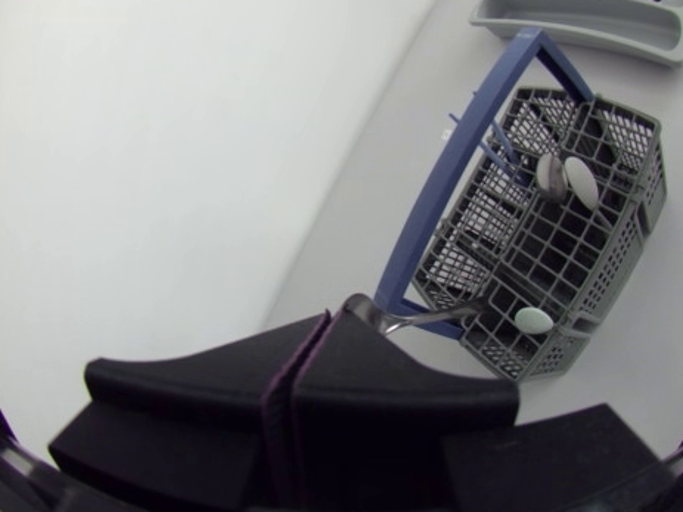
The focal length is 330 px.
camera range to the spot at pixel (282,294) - 82 cm
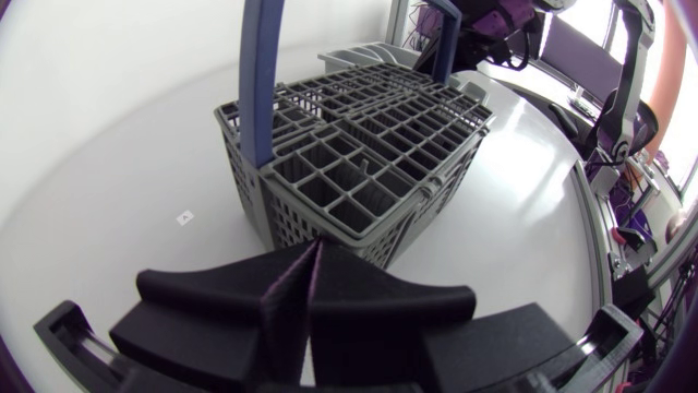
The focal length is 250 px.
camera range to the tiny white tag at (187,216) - 23 cm
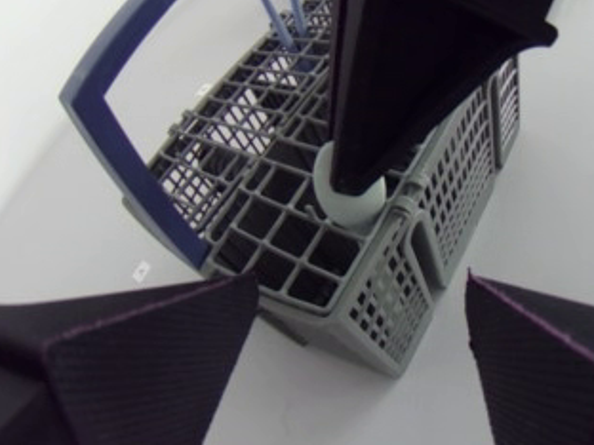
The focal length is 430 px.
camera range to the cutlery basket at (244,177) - 19 cm
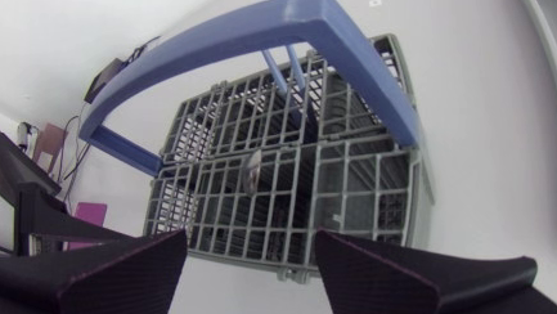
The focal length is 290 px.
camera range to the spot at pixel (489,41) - 24 cm
